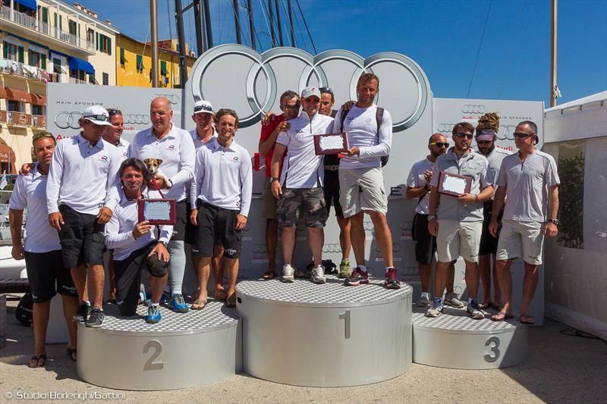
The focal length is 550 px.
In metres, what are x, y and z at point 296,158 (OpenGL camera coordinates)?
(-0.07, 0.40, -5.03)

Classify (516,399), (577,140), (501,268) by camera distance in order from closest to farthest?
(516,399) → (501,268) → (577,140)

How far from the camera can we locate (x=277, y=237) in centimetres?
586

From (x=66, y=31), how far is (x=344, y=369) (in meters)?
41.7

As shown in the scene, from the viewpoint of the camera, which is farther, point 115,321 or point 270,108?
point 270,108

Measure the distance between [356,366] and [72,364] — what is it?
241 centimetres

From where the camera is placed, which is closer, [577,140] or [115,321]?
[115,321]

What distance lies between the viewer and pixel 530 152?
5105mm

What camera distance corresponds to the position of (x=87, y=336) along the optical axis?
420 cm

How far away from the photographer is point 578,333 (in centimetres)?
586

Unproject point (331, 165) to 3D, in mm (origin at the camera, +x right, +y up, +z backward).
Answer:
(267, 352, -5273)

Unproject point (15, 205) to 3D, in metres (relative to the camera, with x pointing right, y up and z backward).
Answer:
(-2.37, -0.02, -4.50)

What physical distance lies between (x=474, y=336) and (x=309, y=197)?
1848mm

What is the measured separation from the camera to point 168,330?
13.4ft

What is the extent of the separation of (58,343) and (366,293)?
3.07 meters

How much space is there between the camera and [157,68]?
384 inches

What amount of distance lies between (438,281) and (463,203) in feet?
2.53

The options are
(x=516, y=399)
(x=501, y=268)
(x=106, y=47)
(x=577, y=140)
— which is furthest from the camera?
(x=106, y=47)

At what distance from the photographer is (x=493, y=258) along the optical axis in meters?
5.86

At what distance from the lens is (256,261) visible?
19.7ft

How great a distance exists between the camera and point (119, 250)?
172 inches

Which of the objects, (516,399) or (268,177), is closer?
(516,399)

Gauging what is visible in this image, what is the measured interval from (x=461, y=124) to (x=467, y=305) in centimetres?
176
